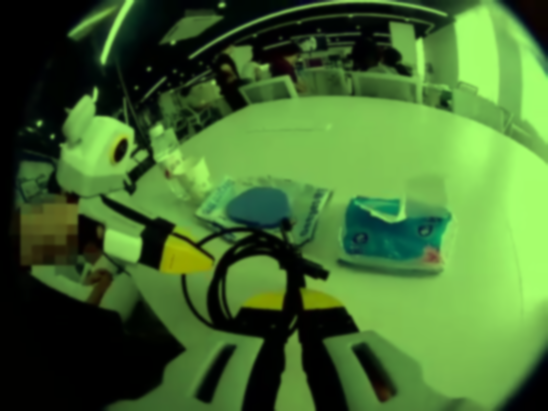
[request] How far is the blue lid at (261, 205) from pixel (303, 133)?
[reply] Around 34.3cm, point to point.
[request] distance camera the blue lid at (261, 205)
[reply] About 29.1cm from the camera.
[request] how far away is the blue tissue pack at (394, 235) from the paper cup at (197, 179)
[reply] 33.0cm or so.
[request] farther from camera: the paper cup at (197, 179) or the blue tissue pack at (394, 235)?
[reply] That's the paper cup.
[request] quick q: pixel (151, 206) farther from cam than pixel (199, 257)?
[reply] Yes
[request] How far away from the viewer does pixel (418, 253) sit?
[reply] Roughly 16.3cm.
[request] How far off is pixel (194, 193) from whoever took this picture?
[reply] It's about 32.1cm away.
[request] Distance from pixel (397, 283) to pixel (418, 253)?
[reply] 4.4cm
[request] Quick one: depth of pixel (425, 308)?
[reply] Estimated at 14.0cm.
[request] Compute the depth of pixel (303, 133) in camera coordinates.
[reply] About 52.8cm.
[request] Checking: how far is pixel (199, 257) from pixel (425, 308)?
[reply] ~24.5cm
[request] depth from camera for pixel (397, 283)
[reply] Around 17.3cm.
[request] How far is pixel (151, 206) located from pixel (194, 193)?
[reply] Somewhere around 22.7cm.
